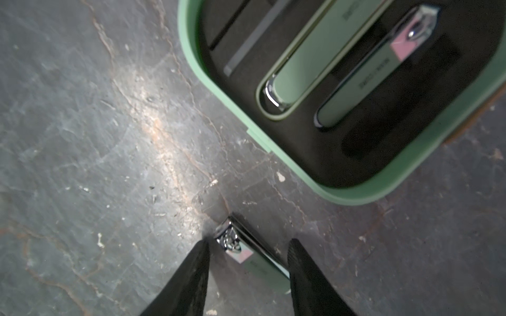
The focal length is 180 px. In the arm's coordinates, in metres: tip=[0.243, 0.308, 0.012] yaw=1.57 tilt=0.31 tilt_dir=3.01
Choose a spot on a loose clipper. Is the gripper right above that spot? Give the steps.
Loose clipper: pixel (247, 257)
Spot straight below the gripper: (249, 254)
Offset right in the image ≈ -0.001 m
Offset up in the image ≈ -0.001 m
Image right, in the arm's axes = (cos(yaw), sin(yaw)) = (cos(1.57), sin(1.57)) = (0.001, 1.000)
Image up, in the arm's axes = (-sin(yaw), cos(yaw)) = (-1.000, 0.001)
Move = offset right × image right + offset up × image up = -0.001 × (0.001, 1.000) + (-0.001) × (-1.000, 0.001) = (0.001, -0.001) m
New position = tip + move = (0.243, 0.308) + (0.001, -0.001) = (0.244, 0.307) m
Length of the move = √(0.001² + (-0.001)²) = 0.001 m
Lined up (within 0.02 m)? 0.001 < 0.02, so yes
